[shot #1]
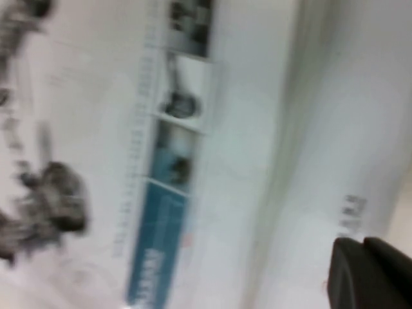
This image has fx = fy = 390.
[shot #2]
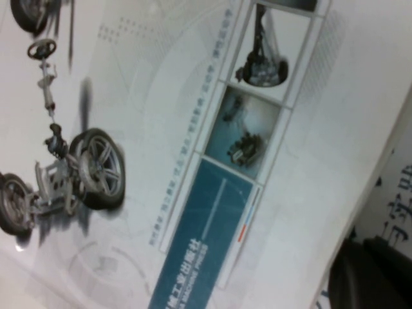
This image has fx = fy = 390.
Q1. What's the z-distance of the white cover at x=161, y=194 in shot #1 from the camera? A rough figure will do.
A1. roughly 18 cm

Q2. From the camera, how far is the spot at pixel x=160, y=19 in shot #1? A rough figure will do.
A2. roughly 17 cm

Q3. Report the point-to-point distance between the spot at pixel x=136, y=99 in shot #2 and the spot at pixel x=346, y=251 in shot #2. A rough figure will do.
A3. roughly 8 cm

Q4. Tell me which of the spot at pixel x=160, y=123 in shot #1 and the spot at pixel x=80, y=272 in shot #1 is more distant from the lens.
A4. the spot at pixel x=80, y=272 in shot #1

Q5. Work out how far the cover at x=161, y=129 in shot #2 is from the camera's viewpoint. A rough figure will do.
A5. roughly 13 cm

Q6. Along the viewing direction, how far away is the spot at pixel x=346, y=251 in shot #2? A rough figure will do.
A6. roughly 11 cm

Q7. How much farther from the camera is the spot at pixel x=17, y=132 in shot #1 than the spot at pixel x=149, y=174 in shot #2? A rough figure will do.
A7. 8 cm

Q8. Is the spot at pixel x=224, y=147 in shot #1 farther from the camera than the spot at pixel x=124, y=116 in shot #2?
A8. yes

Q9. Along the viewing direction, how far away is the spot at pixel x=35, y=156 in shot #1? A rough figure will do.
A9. roughly 22 cm

